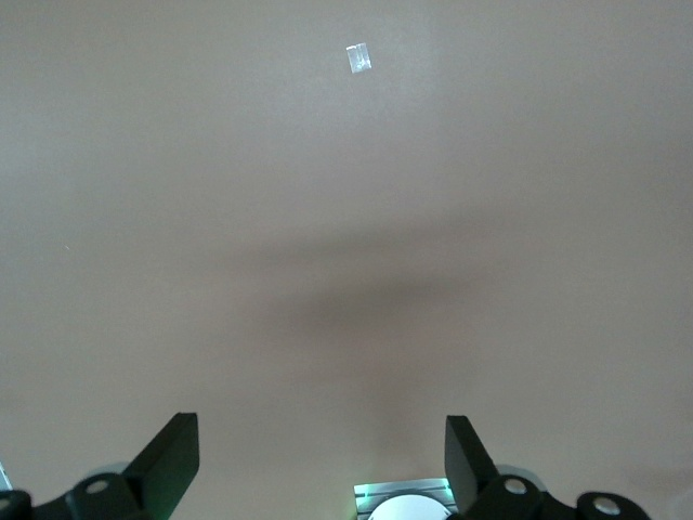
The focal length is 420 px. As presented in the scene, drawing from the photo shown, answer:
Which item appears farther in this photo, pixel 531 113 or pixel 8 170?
pixel 8 170

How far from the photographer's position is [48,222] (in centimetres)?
57.2

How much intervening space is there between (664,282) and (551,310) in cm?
15.5

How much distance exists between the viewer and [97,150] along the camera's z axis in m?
0.542

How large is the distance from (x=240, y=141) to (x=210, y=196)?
8.4cm

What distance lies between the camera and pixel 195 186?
55.3cm

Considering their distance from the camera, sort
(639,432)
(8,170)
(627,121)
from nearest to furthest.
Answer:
(627,121)
(8,170)
(639,432)

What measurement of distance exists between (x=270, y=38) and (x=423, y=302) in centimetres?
39.1

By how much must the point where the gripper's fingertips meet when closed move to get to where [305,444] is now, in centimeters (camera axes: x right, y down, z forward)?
(-6.0, 22.4, 50.1)

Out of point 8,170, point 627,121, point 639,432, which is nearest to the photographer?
point 627,121

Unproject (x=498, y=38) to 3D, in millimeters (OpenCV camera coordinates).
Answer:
(176, -267, 492)

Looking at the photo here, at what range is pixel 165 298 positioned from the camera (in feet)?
1.966

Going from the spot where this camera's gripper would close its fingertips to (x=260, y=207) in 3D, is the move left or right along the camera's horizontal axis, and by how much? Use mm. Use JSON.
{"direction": "left", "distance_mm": 109}

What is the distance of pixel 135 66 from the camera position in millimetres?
512

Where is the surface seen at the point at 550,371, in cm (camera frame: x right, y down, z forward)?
(29.6, 15.7, 61.5)

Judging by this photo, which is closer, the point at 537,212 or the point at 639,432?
the point at 537,212

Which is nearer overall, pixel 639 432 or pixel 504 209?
pixel 504 209

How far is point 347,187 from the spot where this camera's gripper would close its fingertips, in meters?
0.416

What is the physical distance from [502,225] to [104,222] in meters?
0.539

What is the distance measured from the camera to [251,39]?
1.639 feet

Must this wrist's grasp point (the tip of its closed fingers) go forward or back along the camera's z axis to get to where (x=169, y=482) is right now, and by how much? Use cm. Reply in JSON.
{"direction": "back", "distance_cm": 3.8}

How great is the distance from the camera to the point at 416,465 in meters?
0.671

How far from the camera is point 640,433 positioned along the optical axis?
0.642 meters

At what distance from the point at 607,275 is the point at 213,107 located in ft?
1.861

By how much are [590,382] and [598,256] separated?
0.196 m

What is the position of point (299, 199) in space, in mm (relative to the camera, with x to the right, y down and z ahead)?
(-66, -85, 554)

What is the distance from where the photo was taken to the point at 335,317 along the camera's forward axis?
60.1cm
